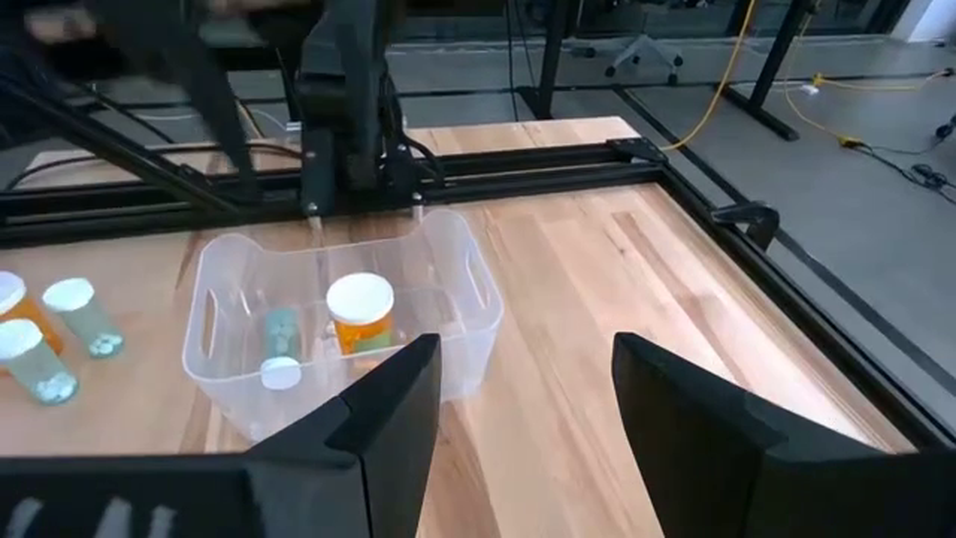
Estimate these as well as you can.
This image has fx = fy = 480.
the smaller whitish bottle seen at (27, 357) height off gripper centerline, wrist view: 10.1 cm down
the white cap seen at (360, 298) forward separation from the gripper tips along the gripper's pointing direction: 20.7 cm
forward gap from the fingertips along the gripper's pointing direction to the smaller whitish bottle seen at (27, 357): 16.4 cm
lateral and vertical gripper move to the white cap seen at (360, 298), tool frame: 9.9 cm to the left; 7.9 cm down
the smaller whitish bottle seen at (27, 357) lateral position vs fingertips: 30.0 cm to the left
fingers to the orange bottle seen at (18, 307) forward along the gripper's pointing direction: 18.8 cm
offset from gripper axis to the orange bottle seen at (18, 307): 32.0 cm to the left; 7.8 cm down
